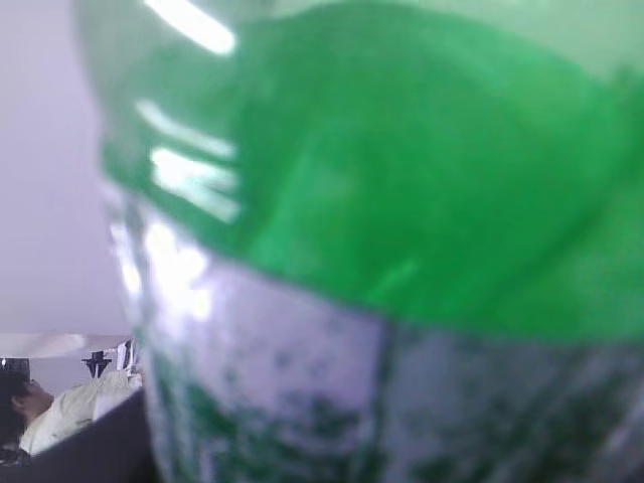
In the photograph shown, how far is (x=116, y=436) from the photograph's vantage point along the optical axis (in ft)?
0.234

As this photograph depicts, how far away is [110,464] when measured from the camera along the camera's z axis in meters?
0.064

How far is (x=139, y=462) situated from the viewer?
2.54 inches

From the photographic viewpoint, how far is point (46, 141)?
1.374 ft

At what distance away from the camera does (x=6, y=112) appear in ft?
1.289

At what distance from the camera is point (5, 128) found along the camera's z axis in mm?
402

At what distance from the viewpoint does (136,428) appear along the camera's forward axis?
0.074m

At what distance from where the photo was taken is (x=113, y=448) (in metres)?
0.068
